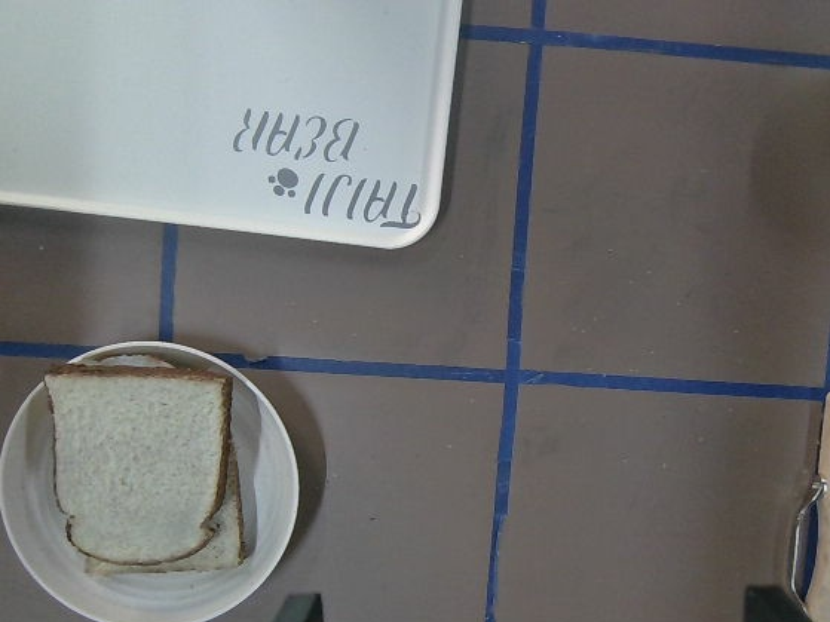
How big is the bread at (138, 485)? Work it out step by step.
True size ≈ 13.9 cm
Edges: (138, 365), (138, 564)
Size in the image = 564 - 365 = 199 px
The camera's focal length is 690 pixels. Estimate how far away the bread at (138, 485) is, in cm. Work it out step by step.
Depth = focal length · true size / size in the image = 690 · 13.9 / 199 = 48.2 cm
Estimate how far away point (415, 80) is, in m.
0.48
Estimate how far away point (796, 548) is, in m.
0.51
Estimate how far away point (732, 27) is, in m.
0.49
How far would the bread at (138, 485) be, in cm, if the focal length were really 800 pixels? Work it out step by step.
Depth = focal length · true size / size in the image = 800 · 13.9 / 199 = 55.9 cm
